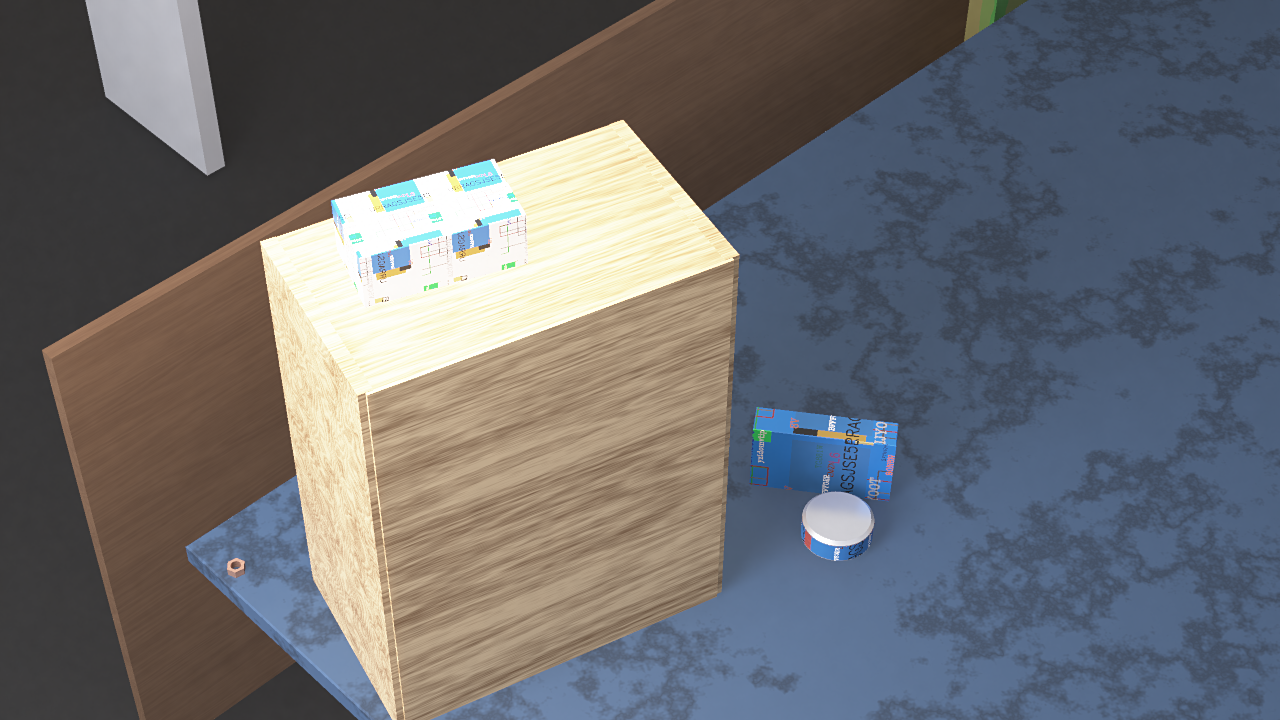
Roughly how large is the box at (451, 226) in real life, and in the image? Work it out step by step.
Physical span ≈ 18.0 cm
Endpoints: (341, 255), (522, 209)
Span in the image = √((522 - 341)² + (255 - 209)²) = 187 px
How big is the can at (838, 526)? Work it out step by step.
Physical span ≈ 8.4 cm
Endpoints: (801, 526), (873, 526)
Span in the image = 873 - 801 = 72 px
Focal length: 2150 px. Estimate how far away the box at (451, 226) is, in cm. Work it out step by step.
Distance = focal length × physical span / span in the image = 2150 × 18.0 / 187 = 207.0 cm
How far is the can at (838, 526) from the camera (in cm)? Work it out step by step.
Distance = focal length × physical span / span in the image = 2150 × 8.4 / 72 = 250.8 cm
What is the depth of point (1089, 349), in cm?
278.4
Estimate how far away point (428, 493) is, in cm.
211.8
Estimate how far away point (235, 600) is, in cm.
250.5
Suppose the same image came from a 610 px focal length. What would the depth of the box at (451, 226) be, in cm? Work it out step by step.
Distance = focal length × physical span / span in the image = 610 × 18.0 / 187 = 58.7 cm
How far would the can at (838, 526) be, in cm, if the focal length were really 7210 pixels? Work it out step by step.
Distance = focal length × physical span / span in the image = 7210 × 8.4 / 72 = 841.2 cm
